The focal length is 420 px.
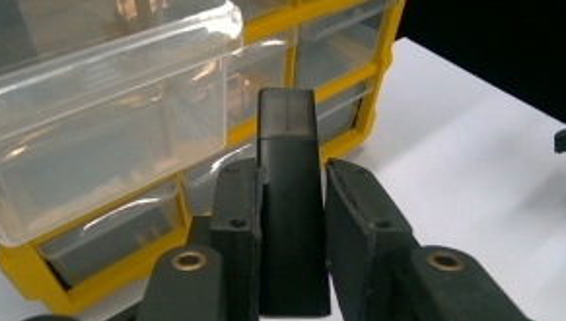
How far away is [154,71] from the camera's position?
5.67 inches

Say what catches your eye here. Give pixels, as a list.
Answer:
- small black block (288, 201)

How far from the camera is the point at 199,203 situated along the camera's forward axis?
39.6 cm

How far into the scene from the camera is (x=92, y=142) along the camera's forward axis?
0.552ft

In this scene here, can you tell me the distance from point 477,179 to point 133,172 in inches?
17.25

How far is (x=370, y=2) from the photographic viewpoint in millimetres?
376

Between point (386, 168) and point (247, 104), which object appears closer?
point (247, 104)

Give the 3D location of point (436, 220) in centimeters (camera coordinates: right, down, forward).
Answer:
(16.4, 6.5, 46.7)

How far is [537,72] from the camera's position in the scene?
3.470ft

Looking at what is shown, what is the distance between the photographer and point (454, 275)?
0.225 ft

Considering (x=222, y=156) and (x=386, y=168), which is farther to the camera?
(x=386, y=168)

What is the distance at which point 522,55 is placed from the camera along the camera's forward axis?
1.072m

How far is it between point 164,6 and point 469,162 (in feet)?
1.442

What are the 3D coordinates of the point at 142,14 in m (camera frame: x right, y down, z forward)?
(-0.071, -0.074, 0.210)

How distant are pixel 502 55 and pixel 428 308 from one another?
1.205m

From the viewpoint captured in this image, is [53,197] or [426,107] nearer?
[53,197]

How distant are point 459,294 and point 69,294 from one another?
1.194 ft

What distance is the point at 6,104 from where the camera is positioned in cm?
11.9
